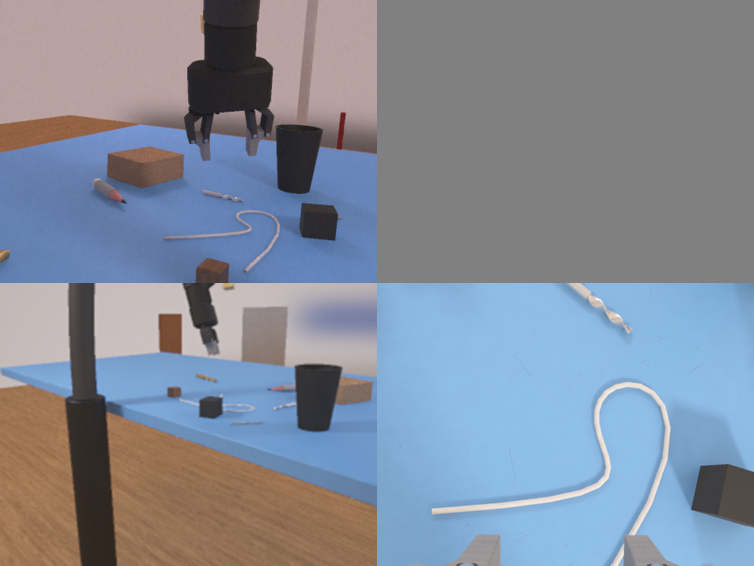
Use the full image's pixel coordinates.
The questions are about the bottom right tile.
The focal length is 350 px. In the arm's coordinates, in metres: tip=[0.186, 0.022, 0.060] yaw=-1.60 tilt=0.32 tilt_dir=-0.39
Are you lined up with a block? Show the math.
Block: pixel (725, 493)
Going straight down, the gripper lands at: (544, 521)
Gap right in the image: about 0.111 m
Gap up in the image: about 0.019 m
Image right, in the arm's axes = (cos(yaw), sin(yaw)) = (cos(-1.60), sin(-1.60)) = (-0.029, -1.000)
Image up, in the arm's axes = (-sin(yaw), cos(yaw)) = (1.000, -0.029)
Move = gap right * image right + gap up * image up = 0.111 * (-0.029, -1.000) + 0.019 * (1.000, -0.029) = (0.016, -0.112) m
Goal = tip + move = (0.186, 0.022) + (0.016, -0.112) = (0.202, -0.090) m
Length of the move = sqrt(0.016^2 + (-0.112)^2) = 0.113 m
Lined up (within 0.02 m)? 0.113 >= 0.02, so no
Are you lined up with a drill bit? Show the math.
Drill bit: pixel (598, 305)
Going straight down, the gripper lands at: (544, 521)
Gap right in the image: about 0.039 m
Gap up in the image: about 0.156 m
Image right, in the arm's axes = (cos(yaw), sin(yaw)) = (cos(-1.60), sin(-1.60)) = (-0.029, -1.000)
Image up, in the arm's axes = (-sin(yaw), cos(yaw)) = (1.000, -0.029)
Move = gap right * image right + gap up * image up = 0.039 * (-0.029, -1.000) + 0.156 * (1.000, -0.029) = (0.155, -0.044) m
Goal = tip + move = (0.186, 0.022) + (0.155, -0.044) = (0.341, -0.022) m
Length of the move = sqrt(0.155^2 + (-0.044)^2) = 0.161 m
Lined up (within 0.02 m)? 0.161 >= 0.02, so no
